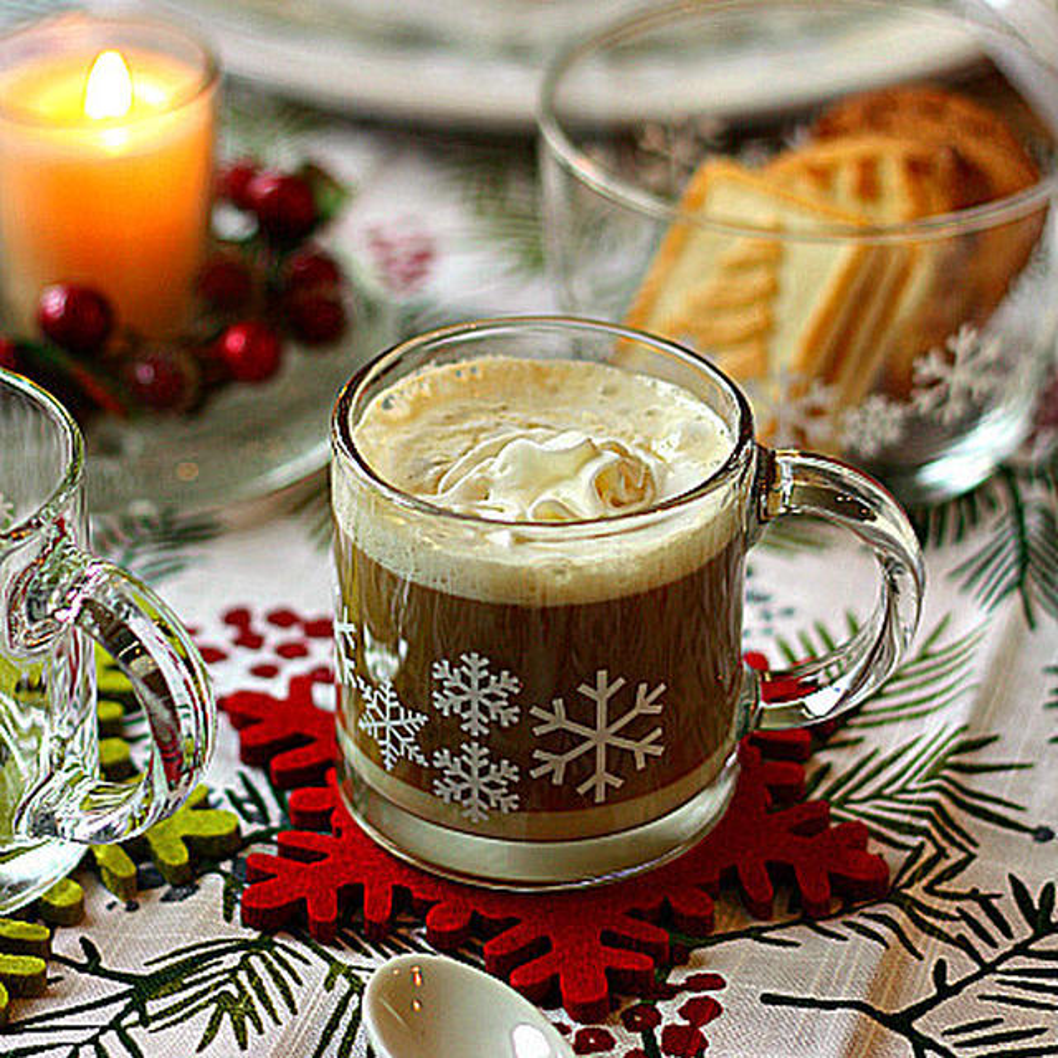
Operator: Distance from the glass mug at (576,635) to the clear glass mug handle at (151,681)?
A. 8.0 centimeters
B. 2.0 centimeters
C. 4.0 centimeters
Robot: A.
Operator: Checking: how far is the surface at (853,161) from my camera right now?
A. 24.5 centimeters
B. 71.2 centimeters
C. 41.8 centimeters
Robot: B.
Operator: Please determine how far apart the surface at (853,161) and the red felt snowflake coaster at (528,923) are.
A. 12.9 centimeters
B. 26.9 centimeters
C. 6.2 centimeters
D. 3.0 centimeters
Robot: B.
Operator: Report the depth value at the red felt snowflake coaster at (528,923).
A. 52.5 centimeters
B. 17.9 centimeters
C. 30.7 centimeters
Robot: A.
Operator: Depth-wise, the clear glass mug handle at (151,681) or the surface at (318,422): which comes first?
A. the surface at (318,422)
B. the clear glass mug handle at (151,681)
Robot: B.
